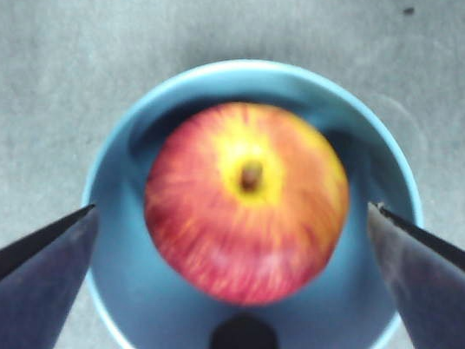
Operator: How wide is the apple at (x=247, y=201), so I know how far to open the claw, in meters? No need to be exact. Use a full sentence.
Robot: To fit around the apple at (x=247, y=201), the fingers should spread 0.07 m.
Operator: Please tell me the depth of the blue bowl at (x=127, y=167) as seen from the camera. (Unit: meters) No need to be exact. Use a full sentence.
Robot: In this image, the depth of the blue bowl at (x=127, y=167) is roughly 0.16 m.
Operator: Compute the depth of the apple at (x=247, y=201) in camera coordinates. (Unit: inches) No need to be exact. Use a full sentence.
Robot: The estimated depth of the apple at (x=247, y=201) from the camera is 5 in.
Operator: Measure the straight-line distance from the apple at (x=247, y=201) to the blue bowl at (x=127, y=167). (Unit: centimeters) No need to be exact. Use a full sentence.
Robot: The vector from the apple at (x=247, y=201) to the blue bowl at (x=127, y=167) has a length of 6 cm.
